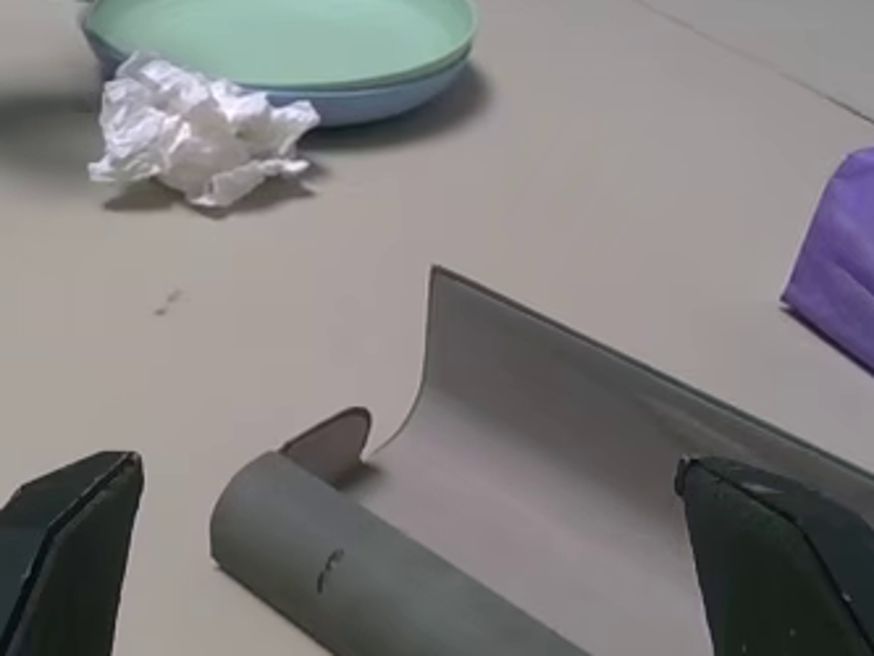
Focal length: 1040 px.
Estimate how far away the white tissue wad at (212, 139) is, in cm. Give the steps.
True size: about 8.6 cm
Endpoints: (101, 113), (308, 163)
Size in the image = sqrt((308 - 101)^2 + (163 - 113)^2) = 213 px
Distance from the camera = focal length * true size / size in the image = 1040 * 8.6 / 213 = 42.0 cm
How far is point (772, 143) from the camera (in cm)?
50.7
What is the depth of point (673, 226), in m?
0.43
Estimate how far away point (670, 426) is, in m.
0.25
